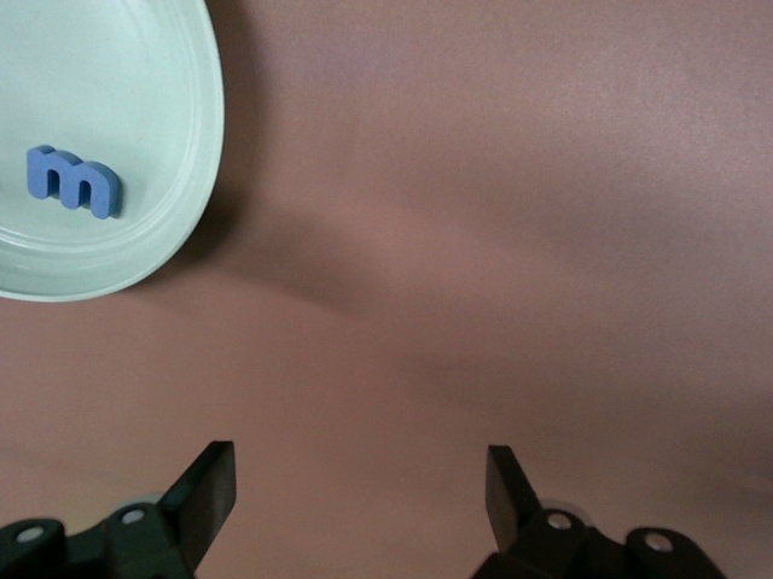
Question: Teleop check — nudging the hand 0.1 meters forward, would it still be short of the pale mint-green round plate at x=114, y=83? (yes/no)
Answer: No

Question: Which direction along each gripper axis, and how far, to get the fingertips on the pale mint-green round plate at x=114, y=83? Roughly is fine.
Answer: 0.11 meters to the left, 0.15 meters up, 0.05 meters forward

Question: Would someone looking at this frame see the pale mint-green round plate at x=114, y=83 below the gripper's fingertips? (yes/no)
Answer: No

